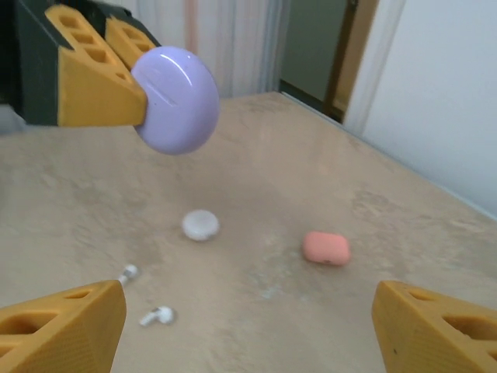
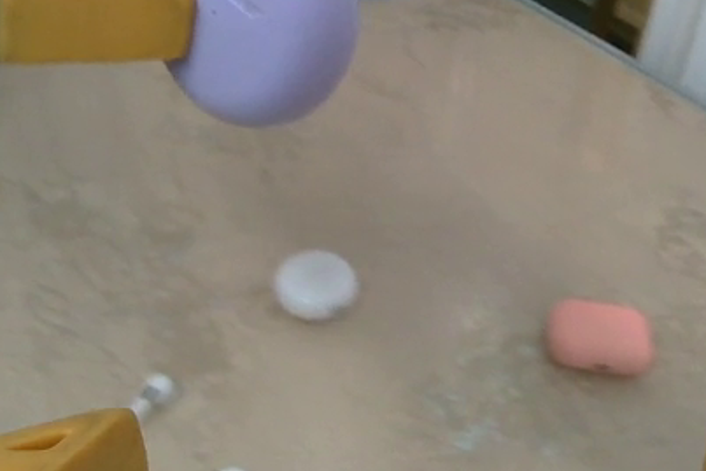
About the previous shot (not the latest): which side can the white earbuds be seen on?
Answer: left
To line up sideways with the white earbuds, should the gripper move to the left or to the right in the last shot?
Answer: left
